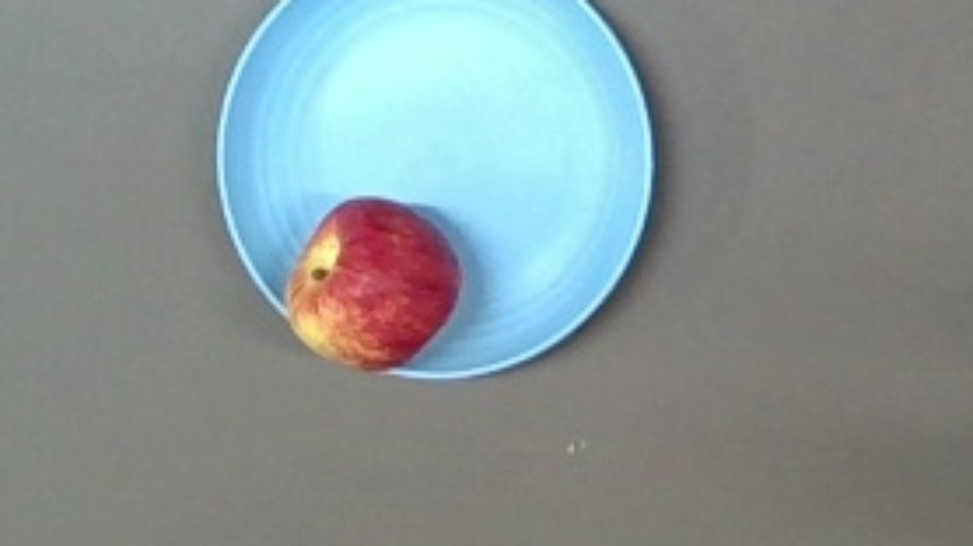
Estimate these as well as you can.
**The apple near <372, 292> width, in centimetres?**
6.8 cm

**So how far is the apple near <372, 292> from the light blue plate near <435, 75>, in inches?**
4.3 in

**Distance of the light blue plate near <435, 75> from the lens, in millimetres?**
628 mm

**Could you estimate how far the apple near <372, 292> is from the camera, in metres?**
0.578 m

